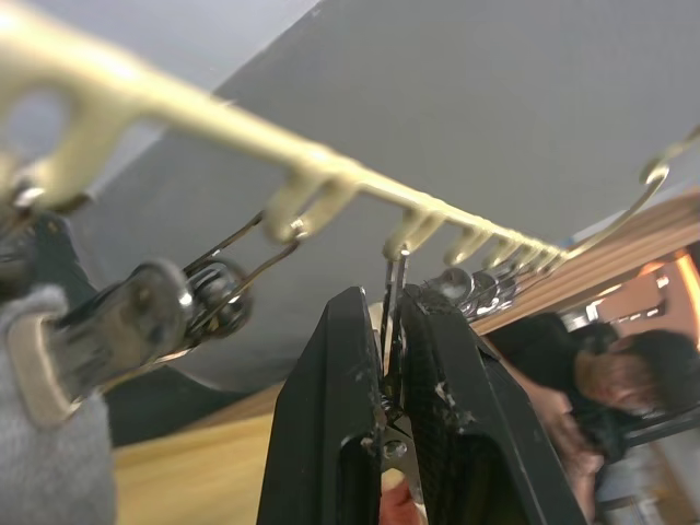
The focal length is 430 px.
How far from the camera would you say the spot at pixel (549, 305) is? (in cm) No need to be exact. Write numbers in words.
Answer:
forty-four centimetres
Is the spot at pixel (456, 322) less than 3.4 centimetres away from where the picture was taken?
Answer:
no
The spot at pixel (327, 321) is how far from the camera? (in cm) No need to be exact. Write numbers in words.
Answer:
eight centimetres
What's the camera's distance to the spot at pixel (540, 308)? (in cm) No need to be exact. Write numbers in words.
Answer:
forty-four centimetres
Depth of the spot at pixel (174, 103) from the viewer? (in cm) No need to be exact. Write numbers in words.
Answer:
seven centimetres
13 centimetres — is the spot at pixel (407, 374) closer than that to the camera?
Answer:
yes
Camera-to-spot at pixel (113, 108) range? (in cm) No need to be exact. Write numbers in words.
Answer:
seven centimetres
